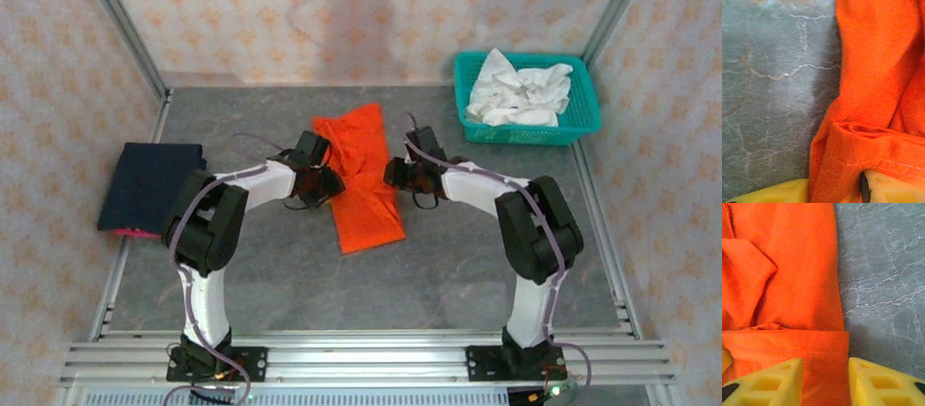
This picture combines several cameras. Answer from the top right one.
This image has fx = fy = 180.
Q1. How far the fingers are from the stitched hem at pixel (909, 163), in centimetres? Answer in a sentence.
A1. The straight-line distance between the gripper tips and the stitched hem at pixel (909, 163) is 3.9 centimetres.

